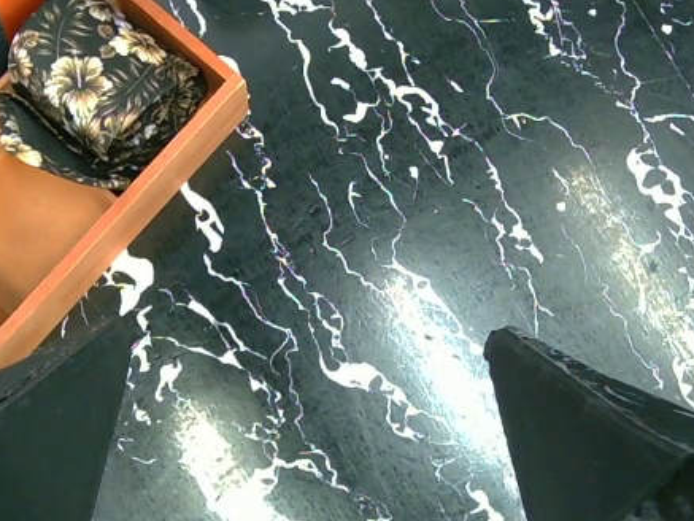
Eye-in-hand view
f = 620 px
1. Report the depth value at pixel (443, 237). (in m)
0.363
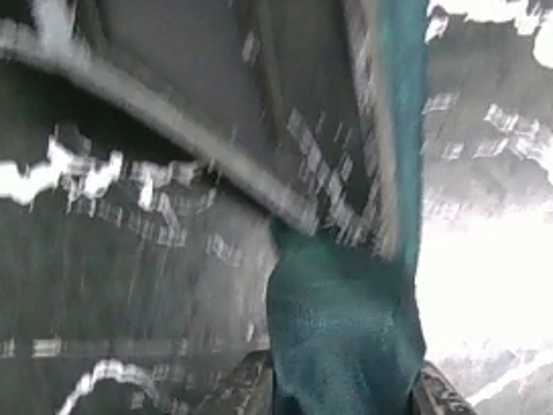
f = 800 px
2. Report the depth value at pixel (314, 1). (in m)
0.157
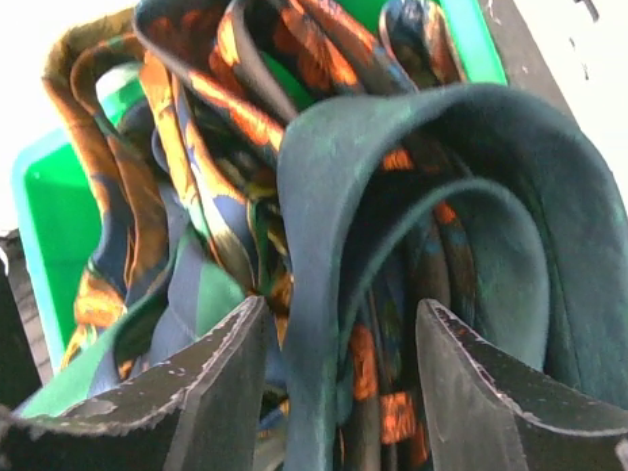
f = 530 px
3. Report the depth value at pixel (180, 48). (in m)
0.180
